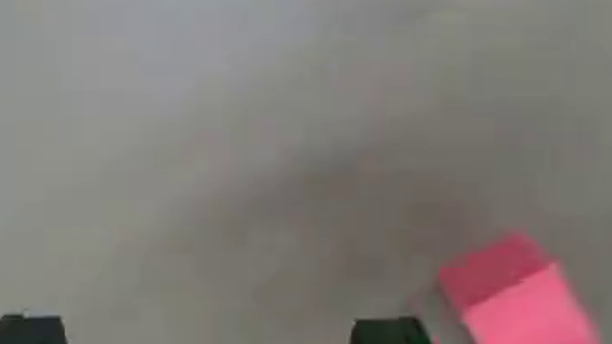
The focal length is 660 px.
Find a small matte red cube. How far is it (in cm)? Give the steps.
Pixel: (508, 288)
Edges: (474, 337), (566, 282)
Size in pixels = sqrt((566 - 474)**2 + (337 - 282)**2) = 107 px
Physical size ~ 6.1 cm
Distance = focal length * physical size / size in pixels = 660 * 6.1 / 107 = 37.6 cm
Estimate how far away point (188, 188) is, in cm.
42.5
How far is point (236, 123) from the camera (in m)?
0.417
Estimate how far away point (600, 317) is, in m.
0.441
